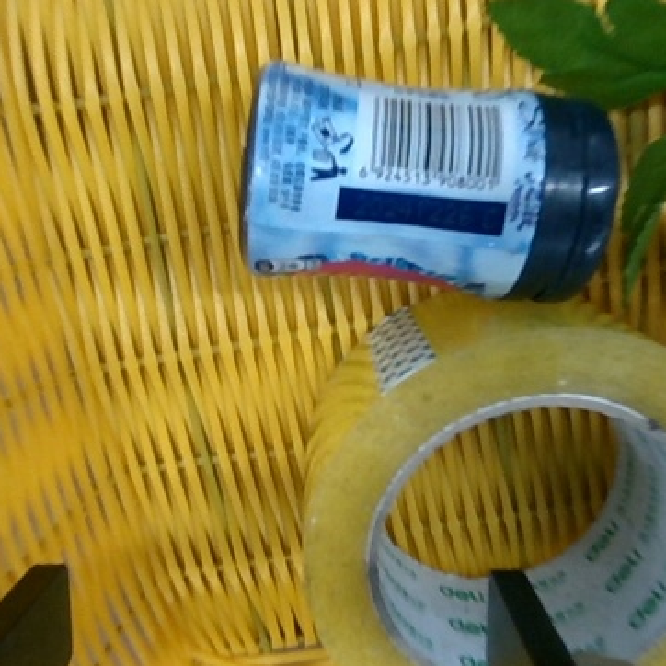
Question: How long is the blue-white label from one end to the other?
Answer: approximately 0.061 m

Question: For a two-finger grasp, how wide is the blue-white label?
Answer: approximately 0.039 m

Question: Which is nearer in depth, the tape or the blue-white label?
Answer: the blue-white label

